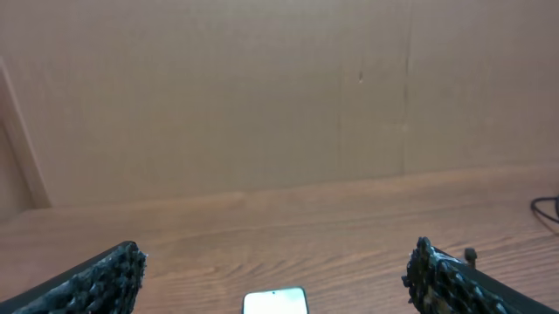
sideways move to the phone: 0.5 cm right
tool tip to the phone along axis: 15.5 cm
